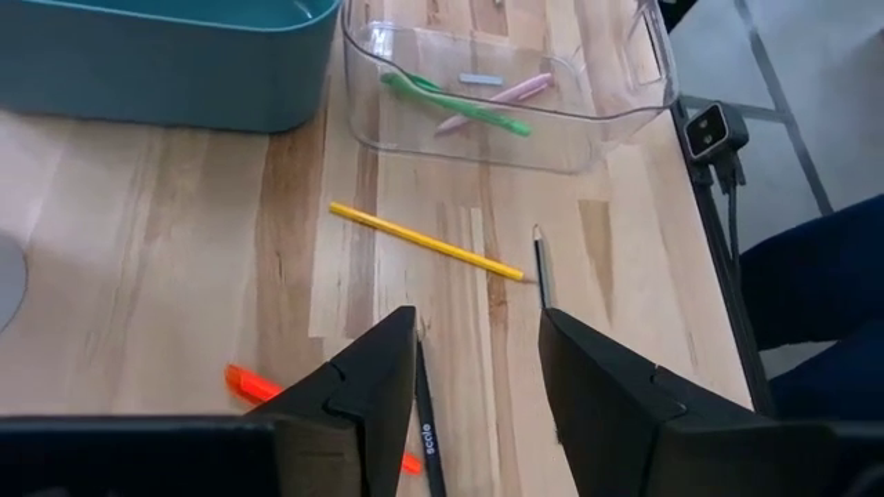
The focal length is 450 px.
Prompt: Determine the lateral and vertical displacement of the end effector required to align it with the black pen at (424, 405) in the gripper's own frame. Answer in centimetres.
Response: left by 2.4 centimetres, then down by 14.5 centimetres

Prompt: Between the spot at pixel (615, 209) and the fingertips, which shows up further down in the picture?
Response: the fingertips

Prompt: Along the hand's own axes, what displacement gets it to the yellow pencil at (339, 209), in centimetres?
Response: left by 9.2 centimetres, then down by 3.1 centimetres, then forward by 23.8 centimetres

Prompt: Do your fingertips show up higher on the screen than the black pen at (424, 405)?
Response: yes

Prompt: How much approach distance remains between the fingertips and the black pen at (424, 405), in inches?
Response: 6.0 inches

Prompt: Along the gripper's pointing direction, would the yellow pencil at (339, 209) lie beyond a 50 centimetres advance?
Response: no

